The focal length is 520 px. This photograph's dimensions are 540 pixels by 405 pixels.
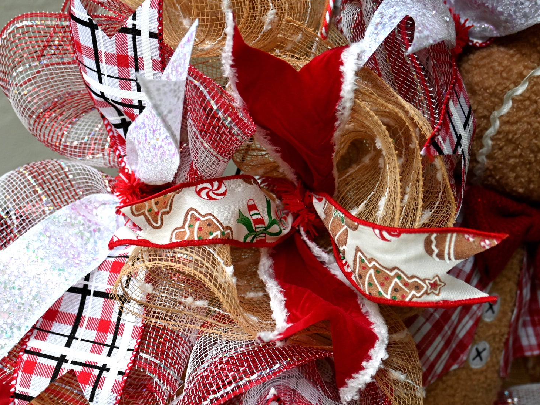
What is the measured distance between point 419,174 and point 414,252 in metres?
0.07

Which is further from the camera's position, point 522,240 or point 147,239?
point 522,240

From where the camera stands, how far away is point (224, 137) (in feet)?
1.15

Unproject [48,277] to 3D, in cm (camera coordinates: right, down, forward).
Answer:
(-18, 6, 40)

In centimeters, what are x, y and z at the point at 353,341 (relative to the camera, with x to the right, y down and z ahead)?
(6, 10, 37)

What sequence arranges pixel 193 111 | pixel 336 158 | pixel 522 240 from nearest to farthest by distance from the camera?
pixel 193 111 → pixel 336 158 → pixel 522 240

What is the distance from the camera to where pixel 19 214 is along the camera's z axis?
0.46m

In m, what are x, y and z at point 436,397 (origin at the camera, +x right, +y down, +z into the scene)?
(0.16, 0.19, 0.50)

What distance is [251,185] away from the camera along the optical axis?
40 cm

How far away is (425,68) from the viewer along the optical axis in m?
0.41

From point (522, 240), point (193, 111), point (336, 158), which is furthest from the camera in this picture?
point (522, 240)

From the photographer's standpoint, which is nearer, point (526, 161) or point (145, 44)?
point (145, 44)

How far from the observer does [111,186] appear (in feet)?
1.51

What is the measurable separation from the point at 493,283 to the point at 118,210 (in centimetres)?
37

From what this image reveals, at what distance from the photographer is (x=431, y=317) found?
0.49 meters

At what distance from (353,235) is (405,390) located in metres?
0.14

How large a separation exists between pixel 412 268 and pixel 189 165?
17cm

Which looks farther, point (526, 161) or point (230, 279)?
point (526, 161)

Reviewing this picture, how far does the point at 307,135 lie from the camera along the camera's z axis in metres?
0.37

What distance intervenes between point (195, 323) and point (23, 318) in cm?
13

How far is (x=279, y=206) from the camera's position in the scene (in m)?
0.43

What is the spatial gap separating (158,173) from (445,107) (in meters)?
0.20

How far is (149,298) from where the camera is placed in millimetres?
389
